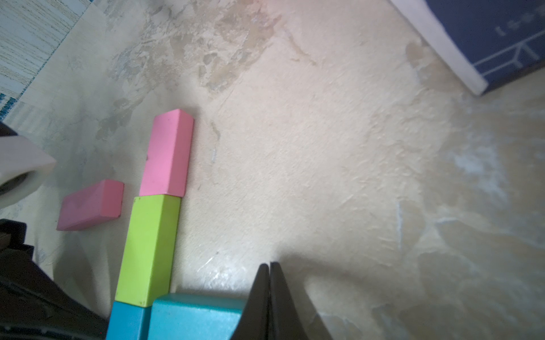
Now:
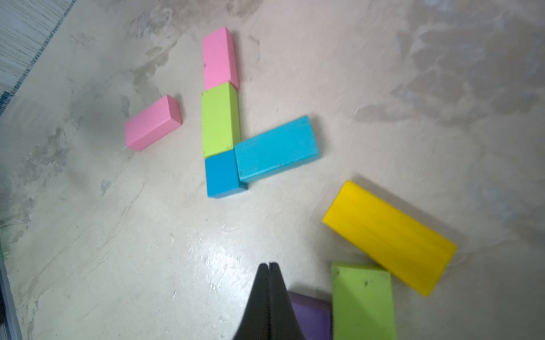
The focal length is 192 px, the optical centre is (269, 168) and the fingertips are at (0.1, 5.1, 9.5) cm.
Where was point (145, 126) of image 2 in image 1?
[76, 213]
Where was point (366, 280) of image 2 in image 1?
out of view
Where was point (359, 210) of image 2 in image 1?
out of view
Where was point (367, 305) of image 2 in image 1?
out of view
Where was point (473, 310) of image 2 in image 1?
out of view
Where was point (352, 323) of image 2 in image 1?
out of view
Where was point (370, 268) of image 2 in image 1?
out of view
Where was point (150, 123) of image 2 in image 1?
[80, 212]
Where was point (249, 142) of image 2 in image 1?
[169, 310]
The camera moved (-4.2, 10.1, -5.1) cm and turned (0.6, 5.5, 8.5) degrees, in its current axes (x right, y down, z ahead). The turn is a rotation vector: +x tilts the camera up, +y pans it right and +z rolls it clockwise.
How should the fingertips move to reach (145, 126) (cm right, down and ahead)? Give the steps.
Match in image 1: (76, 213)
Lens distortion: small
Without the rotation = (76, 213) rotated by (-0.6, -5.5, -8.5) degrees = (45, 253)
Shift in y = 253 - 126 = 127 px
Pixels from centre = 253 - 168 = 85 px
Depth = (focal length × move down - pixels from centre × move ahead) / shift = (192 × 10.1 - 85 × (-5.1)) / 127 = (1939.2 - (-433.5)) / 127 = 2372.7 / 127 = 18.7 cm
Right of the camera ≈ -12.1 cm
Down from the camera ≈ -3.9 cm
From the fingertips = (right, down, depth) - fingertips = (-12.1, -3.9, 18.7) - (0.1, 5.1, 9.5) = (-12.2, -9.0, 9.2) cm
Is that point where the fingertips would close? no
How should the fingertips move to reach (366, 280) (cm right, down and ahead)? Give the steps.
Match in image 1: out of view, so can't triangulate
Estimated depth ≈ 10.5 cm
Right of the camera ≈ 5.3 cm
Down from the camera ≈ 5.7 cm
From the fingertips = (right, down, depth) - fingertips = (5.3, 5.7, 10.5) - (0.1, 5.1, 9.5) = (5.2, 0.6, 1.0) cm
Is that point where the fingertips would close? no
